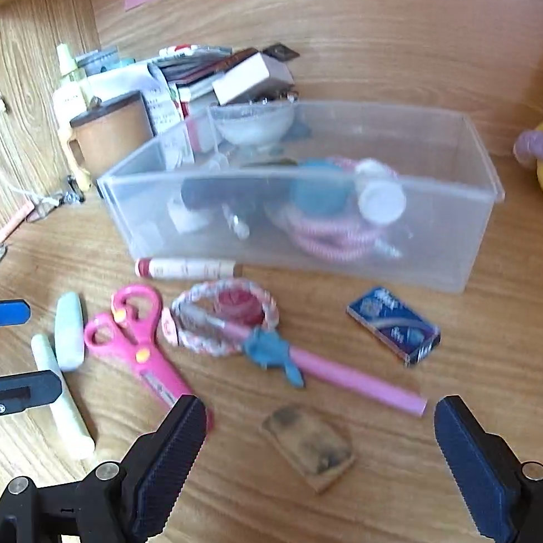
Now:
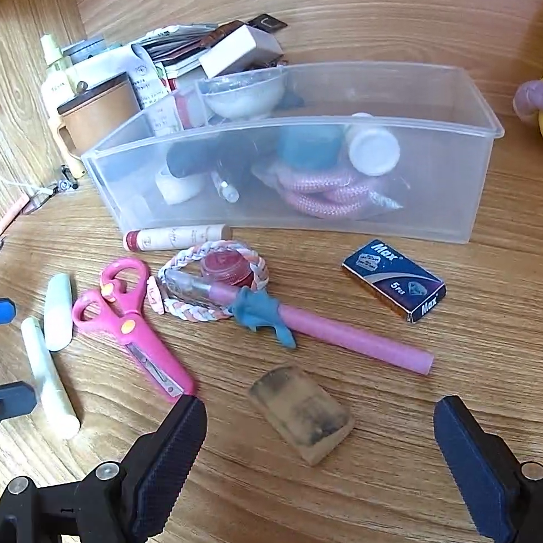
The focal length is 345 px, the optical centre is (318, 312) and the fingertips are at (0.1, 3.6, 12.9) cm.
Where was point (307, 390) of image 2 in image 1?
[314, 426]
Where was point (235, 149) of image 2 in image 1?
[247, 186]
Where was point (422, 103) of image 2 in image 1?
[427, 142]
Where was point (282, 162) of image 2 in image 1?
[293, 206]
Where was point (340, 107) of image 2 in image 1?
[347, 143]
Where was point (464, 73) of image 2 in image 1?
[468, 121]
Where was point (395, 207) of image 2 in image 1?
[398, 256]
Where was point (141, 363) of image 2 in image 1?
[155, 390]
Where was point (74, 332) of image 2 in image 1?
[86, 354]
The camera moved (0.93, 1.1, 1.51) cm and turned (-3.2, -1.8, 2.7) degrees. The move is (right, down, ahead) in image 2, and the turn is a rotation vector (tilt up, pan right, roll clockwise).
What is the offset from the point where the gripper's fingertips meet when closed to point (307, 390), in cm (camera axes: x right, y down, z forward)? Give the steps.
Match in image 1: (314, 426)
Lens distortion: small
Corrected for the turn = (314, 426) rotated by (3.2, 1.8, -2.7) degrees = (330, 405)
Parallax in x = 330 - 307 = 23 px
Pixels from centre = 330 - 318 = 12 px
Depth = (focal length · move right - pixels from centre · move ahead) / parallax = (345 · 0.93 - 12 · 1.51) / 23 = (320.85 - 18.12) / 23 = 302.73 / 23 = 13.2 cm
Right of the camera = (x - centre x) · depth / focal length = (307 - 318) · 13.2 / 345 = -0.4 cm
Down from the camera = (y - centre y) · depth / focal length = (390 - 312) · 13.2 / 345 = 3.0 cm
From the fingertips = (right, down, depth) - fingertips = (-0.4, 3.0, 13.2) - (0.1, 3.6, 12.9) = (-0.5, -0.6, 0.3) cm
Would closing now pinch that exact spot? yes
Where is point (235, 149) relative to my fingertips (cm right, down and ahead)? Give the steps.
Match in image 1: (247, 186)
Lens distortion: too large to triangulate
Depth ≈ 16.6 cm
Right of the camera ≈ -4.5 cm
Down from the camera ≈ -8.8 cm
From the fingertips = (right, down, depth) - fingertips = (-4.5, -8.8, 16.6) - (0.1, 3.6, 12.9) = (-4.6, -12.4, 3.7) cm
Would closing now pinch that exact spot? no
